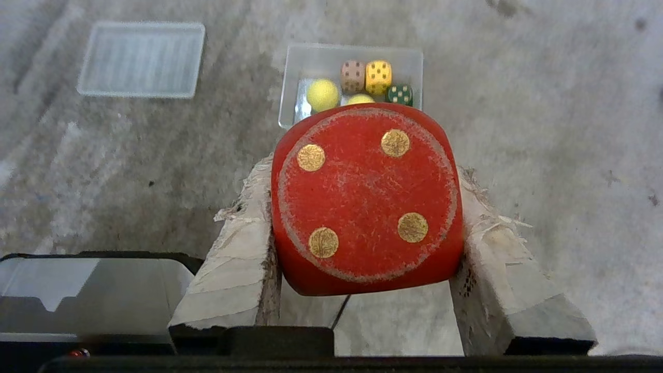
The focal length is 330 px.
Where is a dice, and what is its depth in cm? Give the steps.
Position in the image: (378, 68)
Endpoints: (378, 60), (378, 95)
Apparent size = 95 − 60 = 35 px
Physical size ≈ 6.8 cm
Distance = focal length × physical size / apparent size = 330 × 6.8 / 35 = 64.1 cm
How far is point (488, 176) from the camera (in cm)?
66.3
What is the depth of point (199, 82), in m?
0.741
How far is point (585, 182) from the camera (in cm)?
65.7
